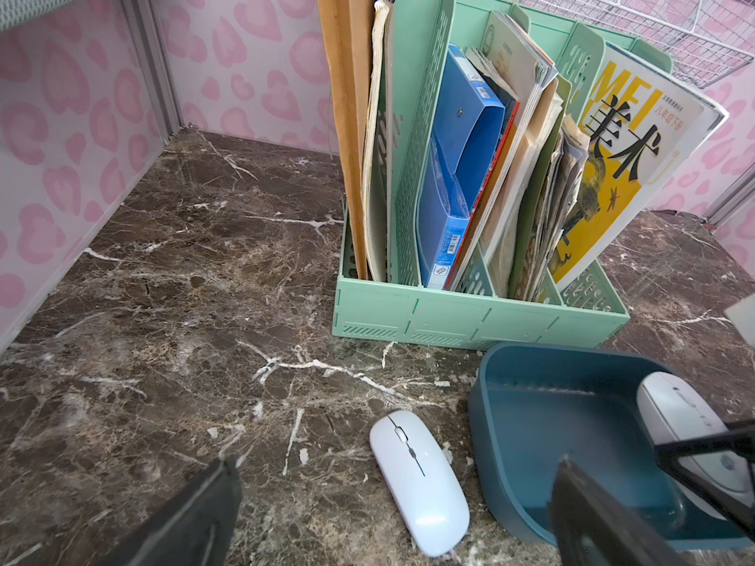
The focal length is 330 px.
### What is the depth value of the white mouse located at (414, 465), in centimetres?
28.4 cm

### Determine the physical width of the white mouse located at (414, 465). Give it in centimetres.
5.5 cm

